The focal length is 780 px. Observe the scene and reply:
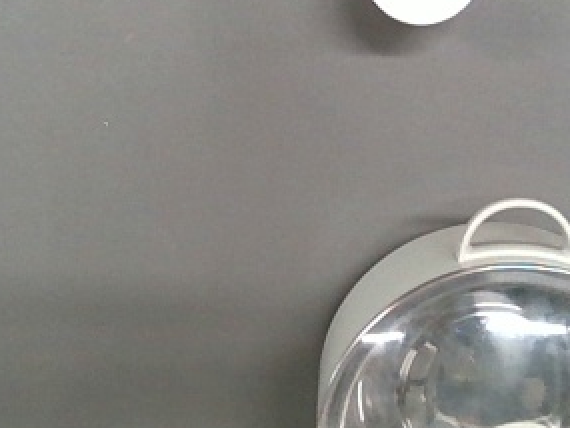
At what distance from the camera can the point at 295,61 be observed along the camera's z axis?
567 mm

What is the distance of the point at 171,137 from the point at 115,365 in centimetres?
18.7

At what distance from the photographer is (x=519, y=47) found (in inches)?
21.71

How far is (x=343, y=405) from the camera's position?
0.48 m

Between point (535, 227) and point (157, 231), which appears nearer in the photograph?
point (535, 227)

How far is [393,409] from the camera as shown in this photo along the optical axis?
548mm

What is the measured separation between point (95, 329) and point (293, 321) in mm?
156

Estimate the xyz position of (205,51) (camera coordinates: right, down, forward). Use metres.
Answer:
(-0.058, -0.119, 0.572)

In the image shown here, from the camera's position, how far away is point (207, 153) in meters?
0.58

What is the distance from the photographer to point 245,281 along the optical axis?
599 millimetres

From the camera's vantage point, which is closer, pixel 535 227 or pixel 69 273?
pixel 535 227

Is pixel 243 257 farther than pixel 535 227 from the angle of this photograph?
Yes

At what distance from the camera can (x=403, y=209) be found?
1.898 feet

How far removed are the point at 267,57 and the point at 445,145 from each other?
0.15 m

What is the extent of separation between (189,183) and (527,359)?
286 millimetres

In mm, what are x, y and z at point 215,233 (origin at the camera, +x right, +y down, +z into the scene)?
(-52, 15, 594)

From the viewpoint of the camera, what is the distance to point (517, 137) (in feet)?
1.84

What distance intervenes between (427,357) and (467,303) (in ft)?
0.17

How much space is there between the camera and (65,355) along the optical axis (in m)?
0.62

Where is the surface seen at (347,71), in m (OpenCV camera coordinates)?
(0.046, -0.105, 0.565)

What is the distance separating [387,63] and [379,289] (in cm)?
16.8
